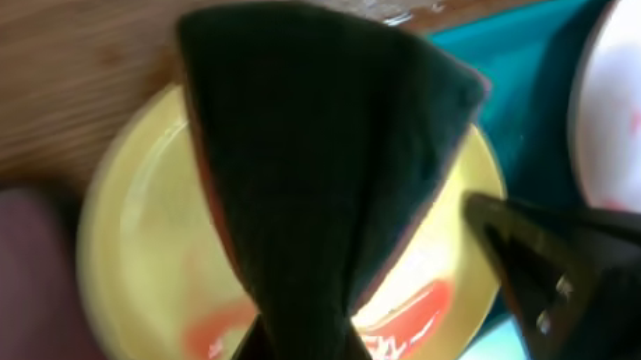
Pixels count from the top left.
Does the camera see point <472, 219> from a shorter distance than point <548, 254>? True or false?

False

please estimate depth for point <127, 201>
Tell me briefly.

Estimated at 191 mm.

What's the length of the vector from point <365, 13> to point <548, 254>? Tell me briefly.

Approximately 130 mm.

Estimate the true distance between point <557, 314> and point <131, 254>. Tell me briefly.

I'd say 173 mm.

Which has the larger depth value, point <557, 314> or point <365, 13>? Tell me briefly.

Point <365, 13> sits farther back.

